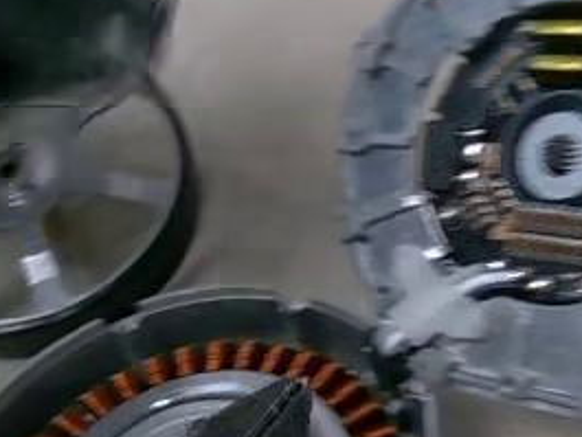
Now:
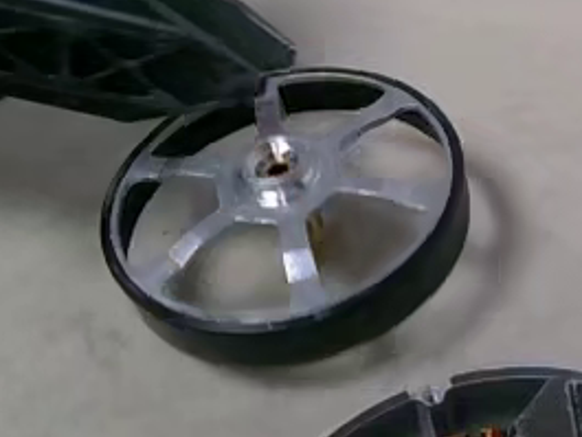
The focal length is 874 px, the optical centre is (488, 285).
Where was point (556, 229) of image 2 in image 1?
[283, 186]
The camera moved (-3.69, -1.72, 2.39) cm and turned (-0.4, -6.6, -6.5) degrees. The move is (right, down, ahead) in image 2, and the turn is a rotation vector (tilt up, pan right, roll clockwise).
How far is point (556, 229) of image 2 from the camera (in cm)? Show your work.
Same point in image 1: (283, 186)
Lens distortion: small
With the camera's turn undone = (283, 186) rotated by (0.4, 6.6, 6.5) degrees = (399, 165)
Disparity in x = 399 - 556 = -157 px
Pixels from centre = 399 - 488 = -89 px
Depth = (focal length * move right - pixels from centre * move ahead) / disparity = (874 * (-3.69) - (-89) * 2.39) / (-157) = (-3225.06 - (-212.71)) / (-157) = -3012.35 / (-157) = 19.2 cm
